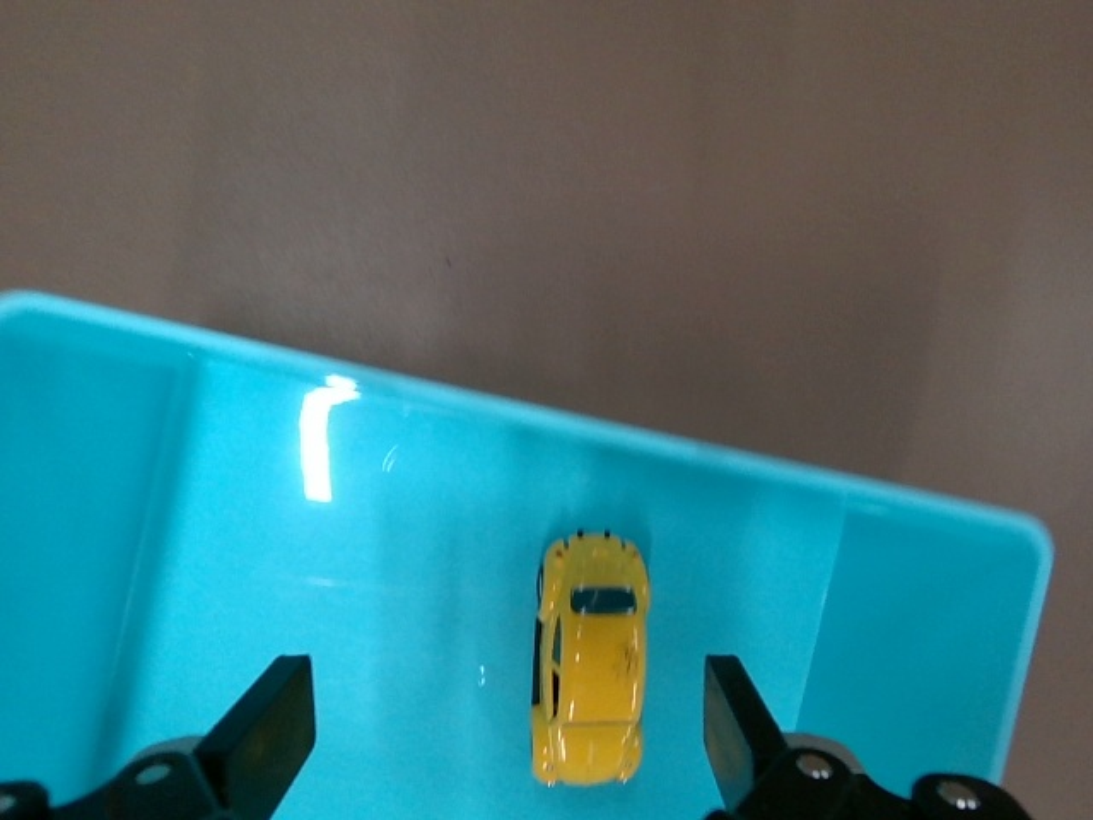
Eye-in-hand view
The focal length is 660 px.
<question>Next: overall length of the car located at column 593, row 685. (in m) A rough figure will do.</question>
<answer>about 0.09 m</answer>
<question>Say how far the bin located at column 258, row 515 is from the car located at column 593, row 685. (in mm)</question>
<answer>about 146 mm</answer>
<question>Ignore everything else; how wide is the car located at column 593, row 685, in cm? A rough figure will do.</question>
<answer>about 4 cm</answer>
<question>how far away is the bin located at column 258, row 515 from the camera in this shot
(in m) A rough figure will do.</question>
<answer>about 0.26 m</answer>
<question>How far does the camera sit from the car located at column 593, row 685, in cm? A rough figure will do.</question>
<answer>about 24 cm</answer>
